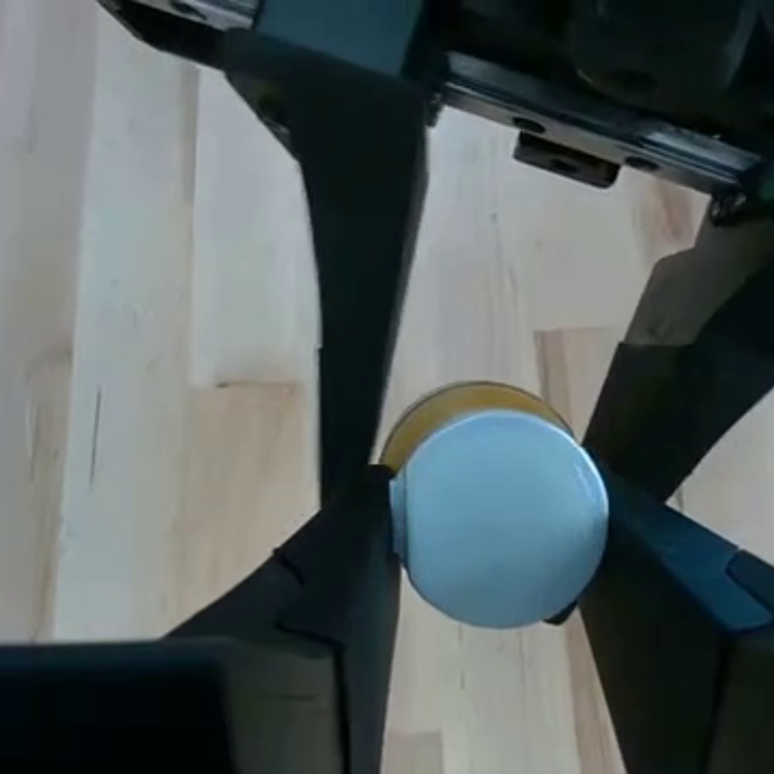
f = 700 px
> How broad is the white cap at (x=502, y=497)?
Approx. 2.6 cm
